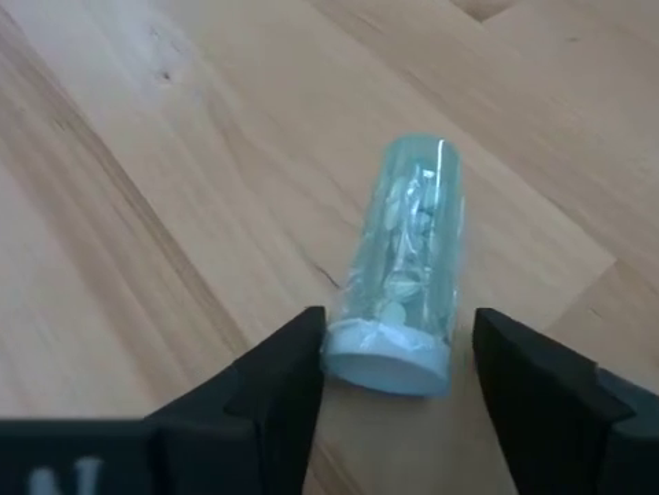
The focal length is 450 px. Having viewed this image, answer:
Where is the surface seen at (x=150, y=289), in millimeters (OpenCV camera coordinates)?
(-47, 11, 121)

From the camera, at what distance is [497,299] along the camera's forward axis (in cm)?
11.6

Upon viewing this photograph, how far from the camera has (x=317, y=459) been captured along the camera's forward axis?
0.329 feet

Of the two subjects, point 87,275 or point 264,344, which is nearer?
point 264,344

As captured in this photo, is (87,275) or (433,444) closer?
(433,444)

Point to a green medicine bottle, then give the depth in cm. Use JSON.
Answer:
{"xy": [404, 261], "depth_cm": 9.8}

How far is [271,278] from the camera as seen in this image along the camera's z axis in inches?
4.79

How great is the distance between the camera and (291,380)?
7.1 centimetres

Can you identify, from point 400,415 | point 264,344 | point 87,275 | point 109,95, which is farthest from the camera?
point 109,95

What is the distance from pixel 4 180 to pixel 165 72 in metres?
0.061

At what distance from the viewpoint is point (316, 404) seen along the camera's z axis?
0.295 feet

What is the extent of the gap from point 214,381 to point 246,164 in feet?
0.282

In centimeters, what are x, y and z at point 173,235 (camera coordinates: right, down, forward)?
(-4.3, -0.3, 12.9)

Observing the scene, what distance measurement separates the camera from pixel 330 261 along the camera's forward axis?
12.3cm

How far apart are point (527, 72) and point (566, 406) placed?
5.22 inches

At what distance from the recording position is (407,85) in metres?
0.156

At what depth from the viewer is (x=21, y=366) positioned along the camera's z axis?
11.3 centimetres
